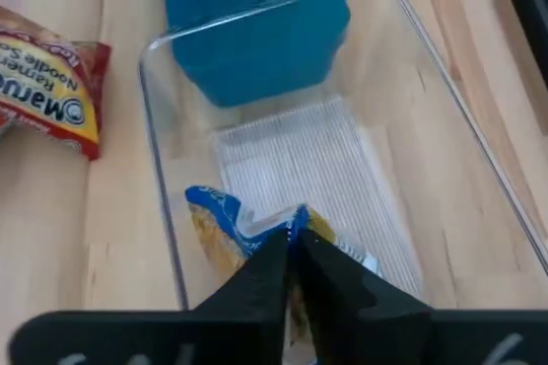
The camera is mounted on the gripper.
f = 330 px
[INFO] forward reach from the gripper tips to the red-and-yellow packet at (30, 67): 15 centimetres.
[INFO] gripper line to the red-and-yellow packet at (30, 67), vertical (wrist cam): Up by 5 centimetres.
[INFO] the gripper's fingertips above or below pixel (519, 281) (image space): Above.
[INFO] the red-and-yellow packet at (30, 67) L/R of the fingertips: Left.
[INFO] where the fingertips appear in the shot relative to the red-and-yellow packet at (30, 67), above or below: Below.
